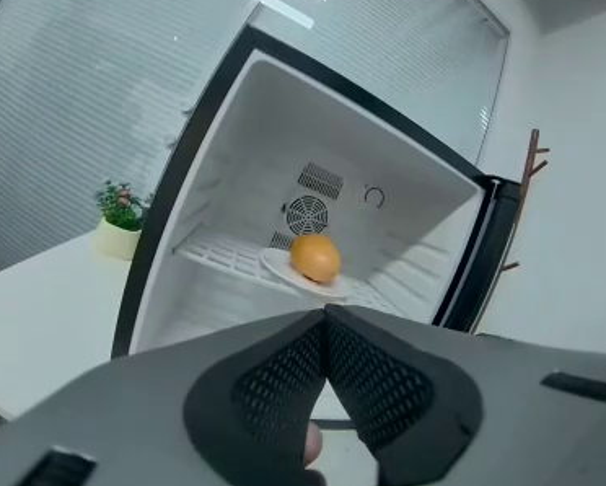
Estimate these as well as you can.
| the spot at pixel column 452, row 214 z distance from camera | 34.5 cm |
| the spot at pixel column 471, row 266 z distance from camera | 31.1 cm |
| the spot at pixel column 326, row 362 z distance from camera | 11.8 cm |
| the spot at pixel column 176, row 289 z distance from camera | 37.2 cm |
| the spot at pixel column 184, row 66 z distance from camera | 56.5 cm |
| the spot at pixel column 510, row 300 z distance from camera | 69.8 cm |
